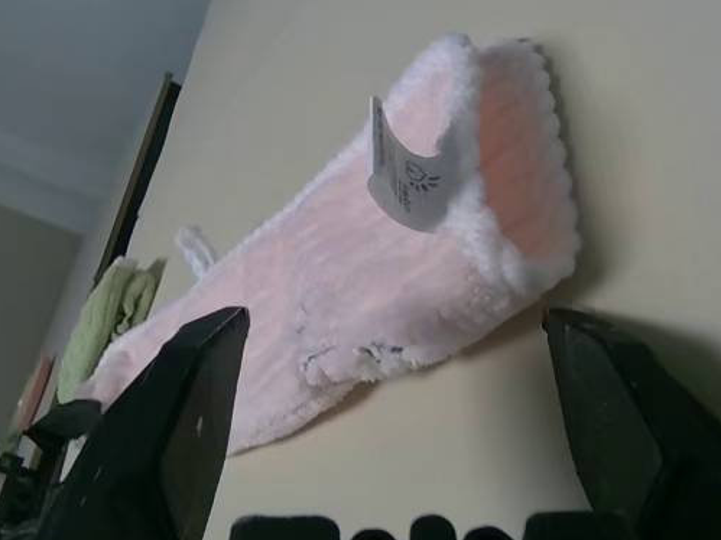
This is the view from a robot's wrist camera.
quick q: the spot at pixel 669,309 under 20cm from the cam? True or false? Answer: True.
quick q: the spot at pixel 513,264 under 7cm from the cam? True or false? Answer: False.
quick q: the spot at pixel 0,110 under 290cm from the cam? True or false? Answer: True.
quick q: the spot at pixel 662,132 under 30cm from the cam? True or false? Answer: True.
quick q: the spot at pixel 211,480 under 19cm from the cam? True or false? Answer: True.
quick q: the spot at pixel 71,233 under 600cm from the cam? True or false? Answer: True.
